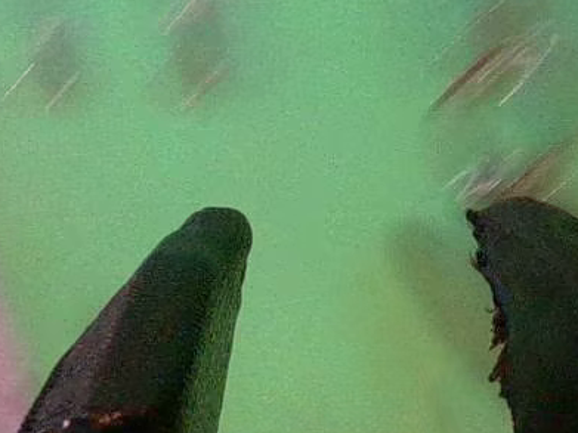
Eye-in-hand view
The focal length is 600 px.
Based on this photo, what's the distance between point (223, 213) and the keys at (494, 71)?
approximately 0.054 metres
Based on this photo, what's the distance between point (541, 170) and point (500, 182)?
approximately 0.008 metres
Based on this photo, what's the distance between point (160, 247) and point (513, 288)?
approximately 0.052 metres
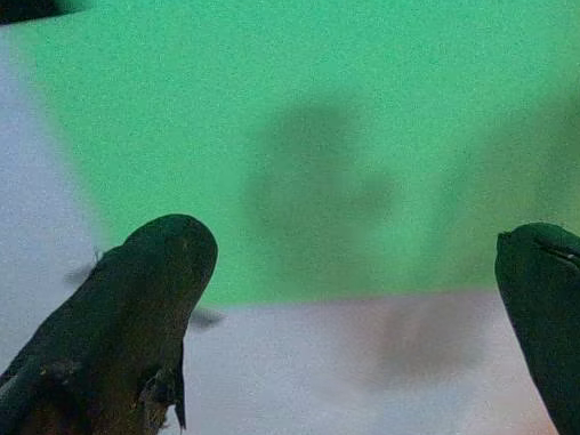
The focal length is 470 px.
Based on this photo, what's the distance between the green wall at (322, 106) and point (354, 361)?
approximately 0.284 metres
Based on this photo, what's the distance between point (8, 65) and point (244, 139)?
approximately 0.170 metres
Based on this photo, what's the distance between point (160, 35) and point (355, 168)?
approximately 0.166 metres
